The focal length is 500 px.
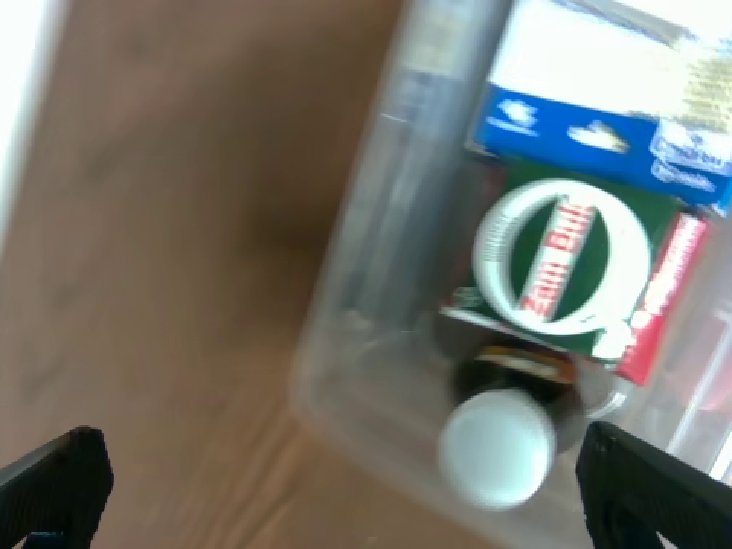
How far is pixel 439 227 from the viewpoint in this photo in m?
0.283

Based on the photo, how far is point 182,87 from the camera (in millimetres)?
362

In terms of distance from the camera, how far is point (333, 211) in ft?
1.018

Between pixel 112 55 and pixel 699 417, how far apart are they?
0.464 m

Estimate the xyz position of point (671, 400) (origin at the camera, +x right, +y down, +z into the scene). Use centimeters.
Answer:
(14.1, 5.8, 23.8)

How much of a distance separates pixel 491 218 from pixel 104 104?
1.139ft

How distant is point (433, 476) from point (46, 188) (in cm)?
40.4

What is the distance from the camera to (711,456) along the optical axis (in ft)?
0.760

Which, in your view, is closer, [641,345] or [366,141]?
[641,345]

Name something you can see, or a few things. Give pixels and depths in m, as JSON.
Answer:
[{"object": "tin", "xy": [560, 253], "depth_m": 0.198}, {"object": "white cap", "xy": [496, 447], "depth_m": 0.155}]

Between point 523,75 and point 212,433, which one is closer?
point 523,75

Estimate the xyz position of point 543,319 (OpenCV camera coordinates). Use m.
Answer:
(0.069, 0.018, 0.197)

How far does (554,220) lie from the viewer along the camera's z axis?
201 mm

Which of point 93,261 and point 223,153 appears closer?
point 223,153

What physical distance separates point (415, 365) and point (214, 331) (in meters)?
0.149

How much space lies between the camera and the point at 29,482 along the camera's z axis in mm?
69

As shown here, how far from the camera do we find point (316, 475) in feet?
1.024

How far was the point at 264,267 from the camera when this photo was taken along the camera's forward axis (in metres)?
0.330
